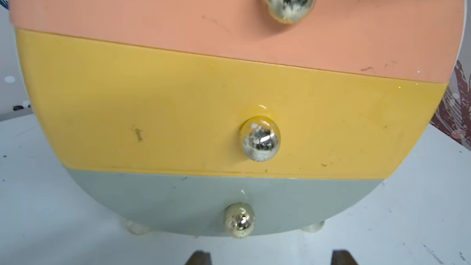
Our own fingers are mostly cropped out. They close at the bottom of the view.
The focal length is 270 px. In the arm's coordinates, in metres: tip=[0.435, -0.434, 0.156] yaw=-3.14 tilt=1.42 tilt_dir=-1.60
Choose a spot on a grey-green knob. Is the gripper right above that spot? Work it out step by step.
Grey-green knob: pixel (240, 219)
Spot straight below the gripper: below the image
Gap right in the image ≈ -0.009 m
Gap up in the image ≈ 0.051 m
Image right, in the arm's axes = (cos(yaw), sin(yaw)) = (cos(-3.14), sin(-3.14)) = (-1.000, -0.002)
Image up, in the arm's axes = (-sin(yaw), cos(yaw)) = (0.002, -1.000)
Move = gap right × image right + gap up × image up = -0.009 × (-1.000, -0.002) + 0.051 × (0.002, -1.000) = (0.009, -0.051) m
Target = tip + move = (0.435, -0.434) + (0.009, -0.051) = (0.444, -0.485) m
Distance to move = √(0.009² + (-0.051)²) = 0.052 m
Lined up (within 0.02 m)? 0.052 ≥ 0.02, so no
